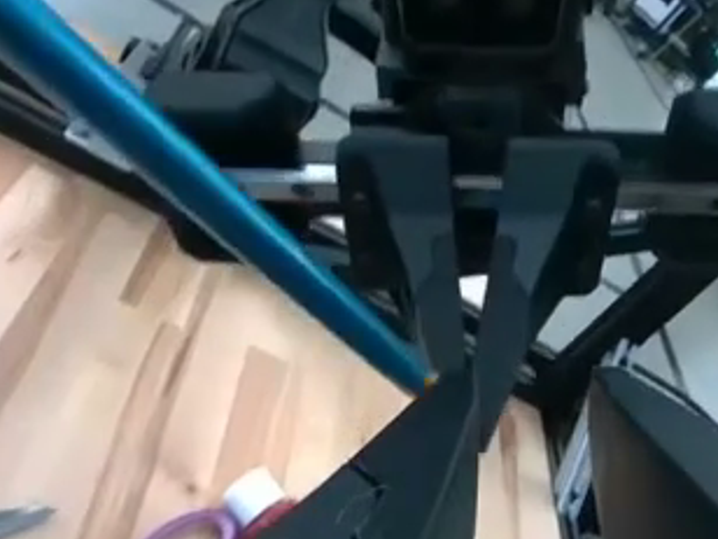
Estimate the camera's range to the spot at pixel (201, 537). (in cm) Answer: It's 41 cm away.
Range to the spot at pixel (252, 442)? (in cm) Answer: That's 47 cm.
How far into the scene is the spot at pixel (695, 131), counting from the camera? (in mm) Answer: The depth is 189 mm.
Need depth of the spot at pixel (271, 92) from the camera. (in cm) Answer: 21 cm.
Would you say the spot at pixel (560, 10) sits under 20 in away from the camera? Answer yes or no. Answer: Yes.
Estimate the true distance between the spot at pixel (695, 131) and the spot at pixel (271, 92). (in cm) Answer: Roughly 11 cm.
